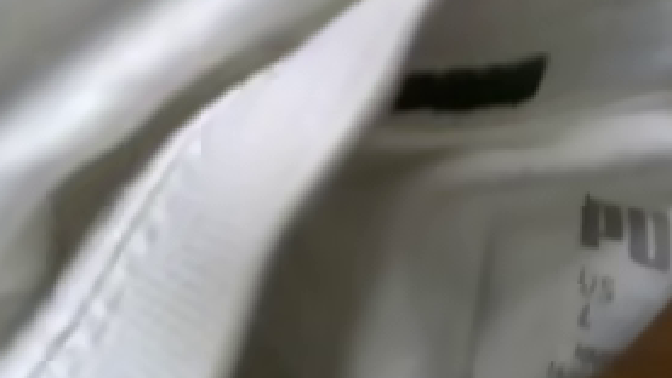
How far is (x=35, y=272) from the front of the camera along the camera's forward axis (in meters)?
0.08

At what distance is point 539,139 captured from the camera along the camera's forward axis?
95 millimetres

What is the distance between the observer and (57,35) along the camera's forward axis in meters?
0.08

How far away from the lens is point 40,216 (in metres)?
0.08

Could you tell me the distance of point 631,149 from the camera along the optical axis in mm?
96

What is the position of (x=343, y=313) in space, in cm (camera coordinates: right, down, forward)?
(0.1, 1.3, 8.5)

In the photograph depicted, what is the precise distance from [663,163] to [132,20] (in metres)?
0.07

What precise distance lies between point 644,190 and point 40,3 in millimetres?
73

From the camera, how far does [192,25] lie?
81mm

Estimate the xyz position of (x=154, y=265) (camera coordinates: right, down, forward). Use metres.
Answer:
(-0.017, 0.007, 0.074)

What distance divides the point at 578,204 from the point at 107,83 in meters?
0.06

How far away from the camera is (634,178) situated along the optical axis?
3.83 inches

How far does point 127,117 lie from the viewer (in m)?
0.08

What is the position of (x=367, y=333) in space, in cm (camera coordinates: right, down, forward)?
(0.3, 1.6, 8.6)

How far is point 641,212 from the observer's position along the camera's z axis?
99mm
